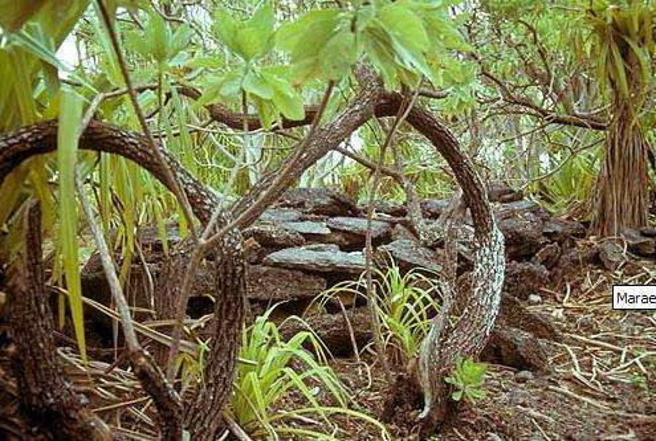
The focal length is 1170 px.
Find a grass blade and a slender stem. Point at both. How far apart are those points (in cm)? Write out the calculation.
Grass blade: pixel (68, 204), depth ≈ 325.5 cm
Slender stem: pixel (220, 233), depth ≈ 334.6 cm
Difference in the image plane ≈ 42.3 cm
Depth difference = 334.6 − 325.5 = 9.1 cm
Distance = √(difference in the image plane² + depth difference²) = √(42.3² + 9.1²) = 43.3 cm
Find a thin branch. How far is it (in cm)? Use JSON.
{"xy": [367, 236], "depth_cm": 452.1}
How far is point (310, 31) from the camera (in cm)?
305.5
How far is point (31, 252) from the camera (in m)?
3.596
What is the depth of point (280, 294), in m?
5.589
